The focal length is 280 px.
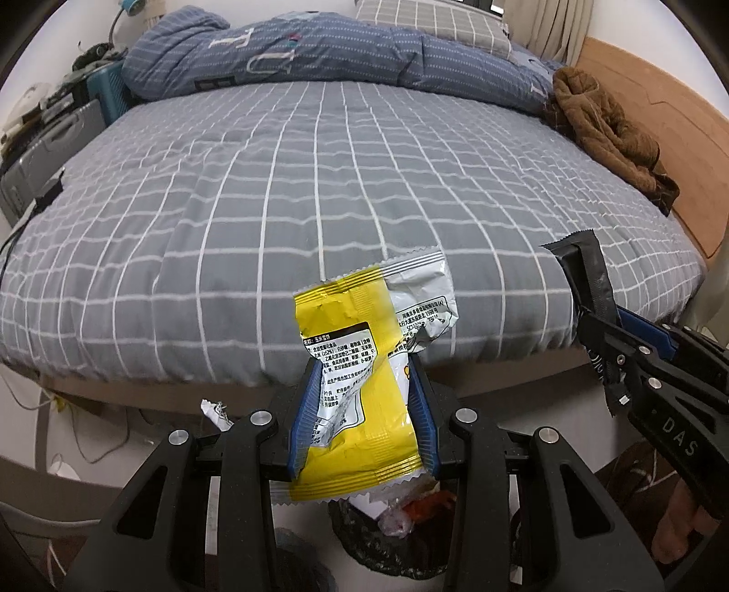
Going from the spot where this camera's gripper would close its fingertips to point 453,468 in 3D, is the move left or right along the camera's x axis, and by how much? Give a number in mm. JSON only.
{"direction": "right", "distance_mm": 24}

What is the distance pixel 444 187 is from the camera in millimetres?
288

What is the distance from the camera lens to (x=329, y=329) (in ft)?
0.420

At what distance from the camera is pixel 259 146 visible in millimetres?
314

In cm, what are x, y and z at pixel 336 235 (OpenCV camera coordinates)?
(-2.0, -5.1, 21.9)

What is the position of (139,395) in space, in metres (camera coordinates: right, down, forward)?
(-0.332, 0.143, 0.302)

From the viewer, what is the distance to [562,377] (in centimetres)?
71.2

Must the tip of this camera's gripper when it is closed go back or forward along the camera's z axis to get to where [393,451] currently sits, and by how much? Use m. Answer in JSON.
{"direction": "back", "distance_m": 0.052}

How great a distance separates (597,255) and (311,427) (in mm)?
183

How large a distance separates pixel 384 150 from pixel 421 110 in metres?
0.310

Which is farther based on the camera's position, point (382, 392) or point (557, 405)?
point (557, 405)

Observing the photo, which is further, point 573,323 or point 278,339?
point 573,323

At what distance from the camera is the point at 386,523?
40.3cm

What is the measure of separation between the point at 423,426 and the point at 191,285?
0.188m

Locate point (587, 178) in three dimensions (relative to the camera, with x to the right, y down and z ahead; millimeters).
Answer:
(506, -272, 431)

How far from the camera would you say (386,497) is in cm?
42.3

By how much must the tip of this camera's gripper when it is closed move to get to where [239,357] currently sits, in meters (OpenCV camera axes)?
(-0.089, 0.008, 0.058)

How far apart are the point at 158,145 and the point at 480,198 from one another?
1.682 ft

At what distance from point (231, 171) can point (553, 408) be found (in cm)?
94.8

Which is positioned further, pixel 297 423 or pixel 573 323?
pixel 573 323

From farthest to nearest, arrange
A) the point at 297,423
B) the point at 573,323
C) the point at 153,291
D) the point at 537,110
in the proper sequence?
the point at 537,110, the point at 573,323, the point at 153,291, the point at 297,423

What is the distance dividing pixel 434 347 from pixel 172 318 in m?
0.204

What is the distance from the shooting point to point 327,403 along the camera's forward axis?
0.371 feet

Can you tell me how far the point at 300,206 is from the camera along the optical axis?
0.241 meters

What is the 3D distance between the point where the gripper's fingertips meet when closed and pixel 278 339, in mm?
82

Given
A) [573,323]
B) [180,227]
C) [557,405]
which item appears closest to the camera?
[180,227]

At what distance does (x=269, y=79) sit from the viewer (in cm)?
64.9
